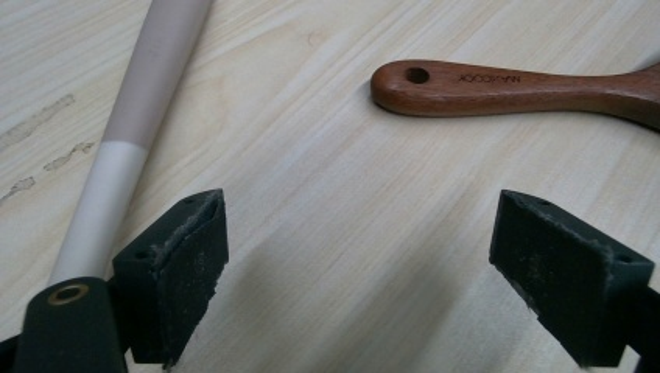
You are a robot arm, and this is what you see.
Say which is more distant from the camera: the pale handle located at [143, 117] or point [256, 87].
point [256, 87]
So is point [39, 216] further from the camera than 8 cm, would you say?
yes
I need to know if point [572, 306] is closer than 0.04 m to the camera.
no
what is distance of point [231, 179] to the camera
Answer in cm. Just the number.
12.9
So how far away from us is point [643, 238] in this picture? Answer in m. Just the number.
0.124
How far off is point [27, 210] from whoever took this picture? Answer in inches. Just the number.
4.8
